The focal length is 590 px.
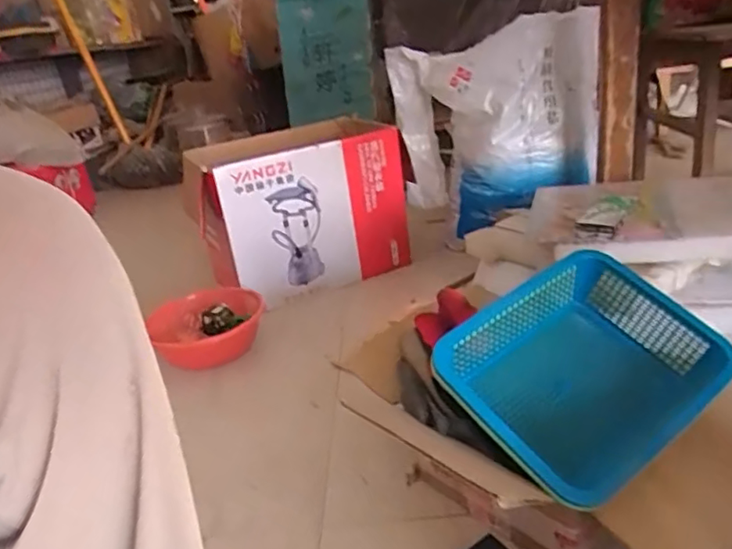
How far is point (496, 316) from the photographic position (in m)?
0.683

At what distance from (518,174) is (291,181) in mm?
478

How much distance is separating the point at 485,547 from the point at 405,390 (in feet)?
0.611

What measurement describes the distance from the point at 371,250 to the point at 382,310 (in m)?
0.249

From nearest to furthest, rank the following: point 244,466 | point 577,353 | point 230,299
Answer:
point 577,353, point 244,466, point 230,299

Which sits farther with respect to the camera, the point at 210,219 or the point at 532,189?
the point at 210,219

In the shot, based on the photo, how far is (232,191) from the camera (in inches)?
47.59

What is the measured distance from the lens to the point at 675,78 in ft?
7.589

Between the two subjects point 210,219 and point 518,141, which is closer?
point 518,141

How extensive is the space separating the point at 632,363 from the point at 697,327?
3.40 inches

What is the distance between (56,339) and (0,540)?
123mm

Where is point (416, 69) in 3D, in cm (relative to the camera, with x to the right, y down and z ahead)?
(11.2, -45.5, 131.9)

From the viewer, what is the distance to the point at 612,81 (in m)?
1.131

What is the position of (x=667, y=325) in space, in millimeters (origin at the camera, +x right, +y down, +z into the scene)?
(353, 60, 697)

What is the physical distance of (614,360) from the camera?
72.8cm

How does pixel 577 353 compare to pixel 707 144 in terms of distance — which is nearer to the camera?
pixel 577 353

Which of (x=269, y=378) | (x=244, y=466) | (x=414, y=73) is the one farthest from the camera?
(x=414, y=73)

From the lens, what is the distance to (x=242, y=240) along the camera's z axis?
1.272m

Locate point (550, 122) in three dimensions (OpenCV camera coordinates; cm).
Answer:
(39.0, -32.2, 126.0)

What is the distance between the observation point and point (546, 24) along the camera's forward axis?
1220mm

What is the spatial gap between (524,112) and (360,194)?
389mm

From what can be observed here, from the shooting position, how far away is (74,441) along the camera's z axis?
264mm

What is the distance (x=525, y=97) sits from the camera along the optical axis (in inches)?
47.76
